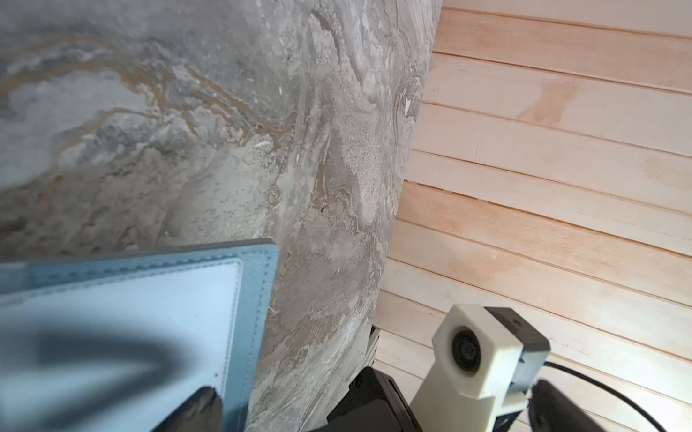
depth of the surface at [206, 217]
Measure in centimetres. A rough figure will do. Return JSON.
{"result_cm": 13}
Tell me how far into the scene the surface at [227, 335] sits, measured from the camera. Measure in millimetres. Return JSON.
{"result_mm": 109}
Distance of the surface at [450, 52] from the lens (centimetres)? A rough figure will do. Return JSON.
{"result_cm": 46}
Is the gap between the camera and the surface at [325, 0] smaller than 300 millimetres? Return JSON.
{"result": true}
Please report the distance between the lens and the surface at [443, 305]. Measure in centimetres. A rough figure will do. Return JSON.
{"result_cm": 56}
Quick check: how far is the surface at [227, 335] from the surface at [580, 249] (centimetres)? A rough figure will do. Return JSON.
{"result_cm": 52}
